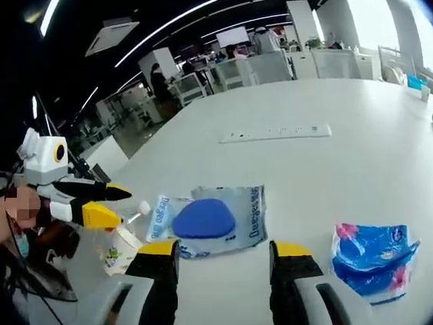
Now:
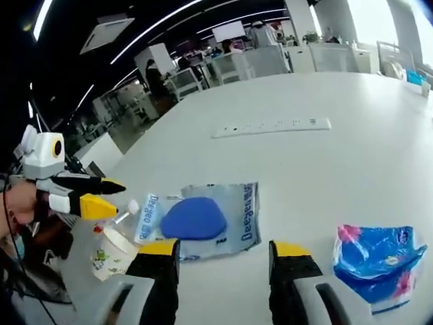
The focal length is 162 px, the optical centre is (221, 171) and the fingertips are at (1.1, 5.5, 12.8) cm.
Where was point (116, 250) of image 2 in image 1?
[129, 248]
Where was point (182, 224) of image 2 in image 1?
[193, 223]
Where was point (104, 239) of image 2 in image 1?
[117, 238]
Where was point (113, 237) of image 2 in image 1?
[125, 236]
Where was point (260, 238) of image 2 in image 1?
[266, 235]
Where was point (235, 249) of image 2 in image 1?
[244, 245]
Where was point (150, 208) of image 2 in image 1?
[162, 210]
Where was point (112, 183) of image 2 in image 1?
[117, 189]
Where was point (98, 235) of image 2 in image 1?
[110, 234]
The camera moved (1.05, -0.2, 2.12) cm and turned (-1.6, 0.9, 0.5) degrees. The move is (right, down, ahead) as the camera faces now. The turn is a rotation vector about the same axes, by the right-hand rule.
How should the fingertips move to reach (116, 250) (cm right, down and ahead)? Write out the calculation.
Match in image 1: (129, 248)
Lens distortion: too large to triangulate
Depth by eye: about 18.7 cm
Right of the camera: about -16.2 cm
Down from the camera: about 12.0 cm
Offset = (right, down, depth) - fingertips = (-16.2, 12.0, 18.7) - (1.1, 5.5, 12.8) = (-17.3, 6.5, 5.9) cm
Would the fingertips close on that exact spot? no
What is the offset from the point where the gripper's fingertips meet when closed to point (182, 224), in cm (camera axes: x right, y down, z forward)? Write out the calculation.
Match in image 1: (193, 223)
Lens distortion: small
Without the rotation = (193, 223) rotated by (1.6, -0.9, -0.5) degrees = (191, 218)
Shift in x = 191 - 182 = 9 px, too small to triangulate
Depth by eye: about 23.7 cm
Right of the camera: about -6.0 cm
Down from the camera: about 8.2 cm
Offset = (right, down, depth) - fingertips = (-6.0, 8.2, 23.7) - (1.1, 5.5, 12.8) = (-7.1, 2.7, 10.9) cm
Would the fingertips close on that exact spot? no
